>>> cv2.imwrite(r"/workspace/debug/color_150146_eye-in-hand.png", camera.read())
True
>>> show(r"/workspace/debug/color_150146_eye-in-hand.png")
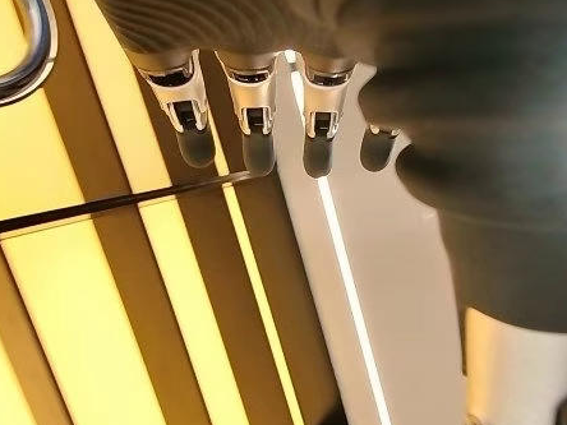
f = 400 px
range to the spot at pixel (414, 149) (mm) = 73
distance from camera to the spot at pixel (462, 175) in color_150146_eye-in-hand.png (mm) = 68
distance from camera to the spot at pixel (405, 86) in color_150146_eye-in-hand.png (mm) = 66
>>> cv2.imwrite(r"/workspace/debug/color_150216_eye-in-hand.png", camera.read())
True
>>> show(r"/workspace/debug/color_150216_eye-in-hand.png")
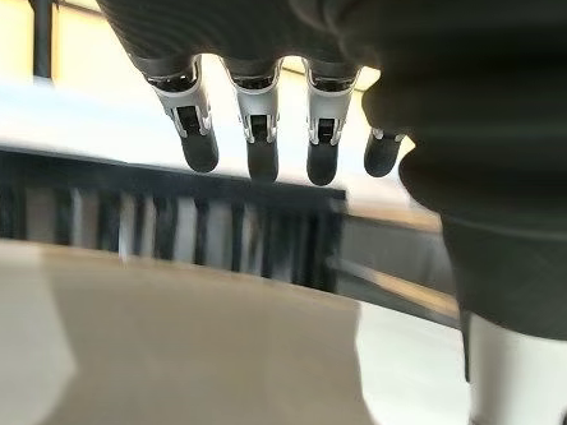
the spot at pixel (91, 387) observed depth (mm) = 129
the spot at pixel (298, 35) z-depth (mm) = 77
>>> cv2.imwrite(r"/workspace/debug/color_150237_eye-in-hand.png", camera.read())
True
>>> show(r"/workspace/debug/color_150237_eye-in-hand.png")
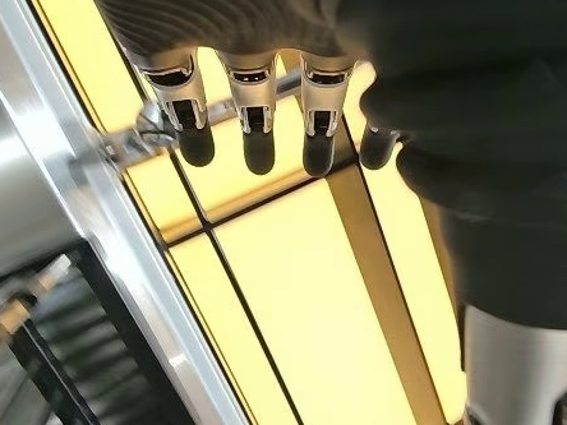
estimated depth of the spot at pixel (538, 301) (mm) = 61
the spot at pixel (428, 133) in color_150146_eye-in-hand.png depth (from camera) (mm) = 68
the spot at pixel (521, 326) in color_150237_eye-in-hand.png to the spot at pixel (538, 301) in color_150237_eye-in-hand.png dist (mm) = 5
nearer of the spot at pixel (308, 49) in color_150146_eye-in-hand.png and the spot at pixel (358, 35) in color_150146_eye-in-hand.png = spot at pixel (358, 35) in color_150146_eye-in-hand.png
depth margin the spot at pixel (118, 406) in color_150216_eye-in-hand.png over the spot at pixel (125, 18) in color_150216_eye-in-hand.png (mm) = 43
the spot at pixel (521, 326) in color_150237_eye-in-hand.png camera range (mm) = 64
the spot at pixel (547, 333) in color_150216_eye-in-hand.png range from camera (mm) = 63
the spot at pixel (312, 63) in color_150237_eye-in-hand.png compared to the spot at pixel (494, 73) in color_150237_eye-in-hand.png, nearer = spot at pixel (494, 73) in color_150237_eye-in-hand.png
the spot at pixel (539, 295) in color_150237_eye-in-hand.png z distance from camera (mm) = 61
